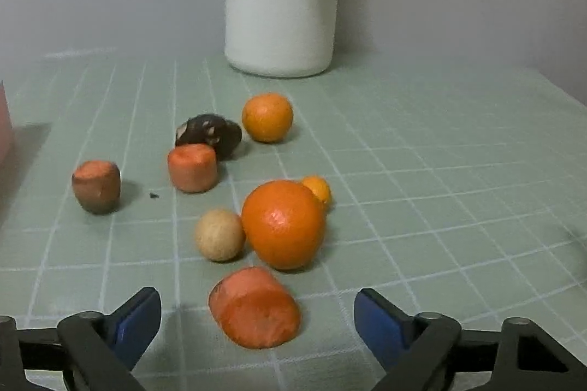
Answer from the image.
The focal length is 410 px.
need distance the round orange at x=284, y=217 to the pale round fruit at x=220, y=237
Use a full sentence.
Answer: The direct distance between the round orange at x=284, y=217 and the pale round fruit at x=220, y=237 works out to 1.3 inches.
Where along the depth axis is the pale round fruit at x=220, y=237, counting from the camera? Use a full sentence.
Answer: The distance between the camera and the pale round fruit at x=220, y=237 comes out to 7.4 inches.
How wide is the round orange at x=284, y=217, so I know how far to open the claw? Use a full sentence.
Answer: A grasp on the round orange at x=284, y=217 requires a jaw opening of about 1.5 inches.
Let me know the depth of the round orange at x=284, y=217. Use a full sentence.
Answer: Along the camera's viewing axis, the round orange at x=284, y=217 is 6.9 inches out.
